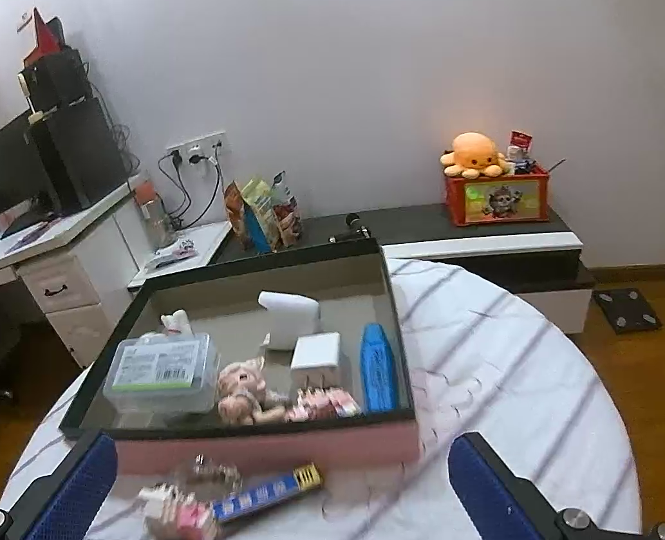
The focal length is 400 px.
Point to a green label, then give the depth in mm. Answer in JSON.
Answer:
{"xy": [158, 372], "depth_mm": 279}

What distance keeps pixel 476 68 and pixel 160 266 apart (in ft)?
4.210

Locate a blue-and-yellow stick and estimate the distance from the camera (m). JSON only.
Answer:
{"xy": [268, 494], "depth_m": 0.230}

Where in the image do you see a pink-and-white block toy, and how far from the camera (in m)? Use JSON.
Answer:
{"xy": [177, 517], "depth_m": 0.204}

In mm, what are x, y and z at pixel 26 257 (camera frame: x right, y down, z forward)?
(-983, -75, 1012)

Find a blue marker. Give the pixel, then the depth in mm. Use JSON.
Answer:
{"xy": [378, 365], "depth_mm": 317}

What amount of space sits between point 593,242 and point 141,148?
1.855m

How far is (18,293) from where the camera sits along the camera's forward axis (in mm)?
1871

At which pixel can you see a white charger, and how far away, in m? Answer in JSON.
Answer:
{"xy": [317, 359], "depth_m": 0.313}

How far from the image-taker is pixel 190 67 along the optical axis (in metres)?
1.222

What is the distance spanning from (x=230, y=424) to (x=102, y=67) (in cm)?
155.2

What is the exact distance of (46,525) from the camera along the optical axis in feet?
0.176

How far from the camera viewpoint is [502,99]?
1.200 m

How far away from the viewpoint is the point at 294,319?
351 mm

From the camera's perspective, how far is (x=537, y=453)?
0.760ft

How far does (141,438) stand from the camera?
247mm

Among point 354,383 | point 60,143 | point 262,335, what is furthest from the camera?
point 60,143

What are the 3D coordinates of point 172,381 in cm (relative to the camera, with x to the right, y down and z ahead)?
(-11.9, 8.2, 27.1)

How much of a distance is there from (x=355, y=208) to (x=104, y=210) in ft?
2.902

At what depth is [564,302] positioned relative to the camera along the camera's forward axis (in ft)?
3.645

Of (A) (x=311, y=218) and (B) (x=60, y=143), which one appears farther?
(A) (x=311, y=218)

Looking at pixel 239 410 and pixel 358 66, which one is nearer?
pixel 239 410

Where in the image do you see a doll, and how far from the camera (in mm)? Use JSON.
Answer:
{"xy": [242, 391], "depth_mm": 276}
